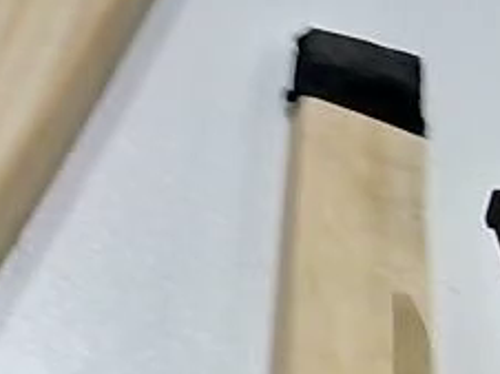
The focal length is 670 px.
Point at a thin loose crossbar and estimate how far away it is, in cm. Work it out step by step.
Pixel: (355, 251)
Endpoints: (275, 339), (430, 339)
Span in pixels = 430 - 275 = 155 px
Physical span ≈ 2.5 cm
Distance from the camera = focal length · physical span / span in pixels = 670 · 2.5 / 155 = 10.8 cm
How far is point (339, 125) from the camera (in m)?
0.131
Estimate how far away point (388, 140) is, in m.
0.130
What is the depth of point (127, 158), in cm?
12.9
